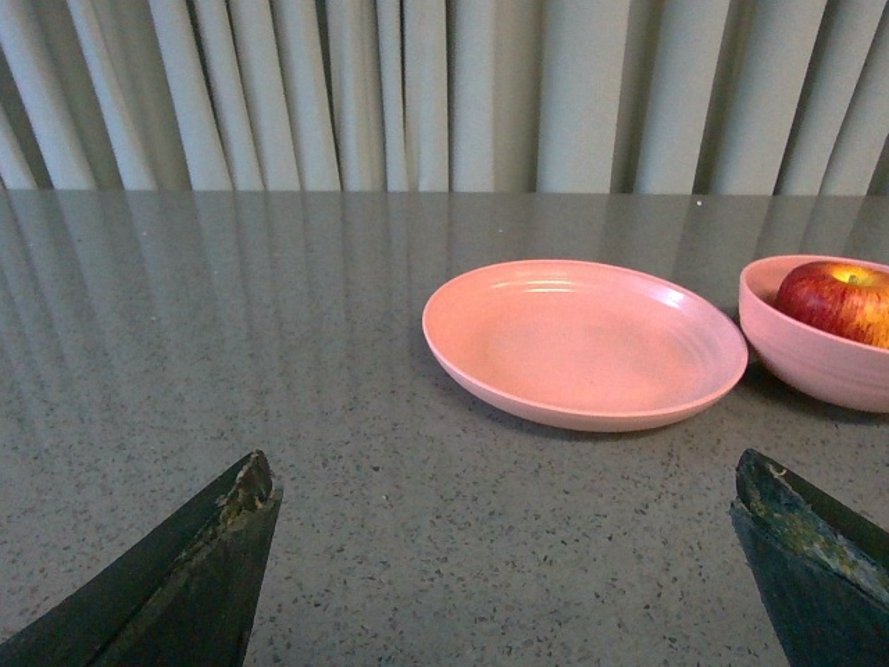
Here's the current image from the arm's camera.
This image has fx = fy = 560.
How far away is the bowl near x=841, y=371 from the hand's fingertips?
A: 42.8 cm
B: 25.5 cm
B

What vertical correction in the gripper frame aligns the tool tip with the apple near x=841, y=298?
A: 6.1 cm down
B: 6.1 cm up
A

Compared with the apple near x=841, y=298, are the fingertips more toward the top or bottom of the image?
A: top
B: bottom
B

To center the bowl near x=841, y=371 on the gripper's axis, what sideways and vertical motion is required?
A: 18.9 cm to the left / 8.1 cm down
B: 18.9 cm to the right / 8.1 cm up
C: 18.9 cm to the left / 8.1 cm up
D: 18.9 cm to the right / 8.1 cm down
D

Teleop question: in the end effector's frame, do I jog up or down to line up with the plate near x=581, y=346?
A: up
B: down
B

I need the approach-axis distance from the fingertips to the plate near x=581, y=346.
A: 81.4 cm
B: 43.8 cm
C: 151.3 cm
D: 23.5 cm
D

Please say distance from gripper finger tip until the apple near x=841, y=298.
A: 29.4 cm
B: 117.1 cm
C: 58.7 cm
A

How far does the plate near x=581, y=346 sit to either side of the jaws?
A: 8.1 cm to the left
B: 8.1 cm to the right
B

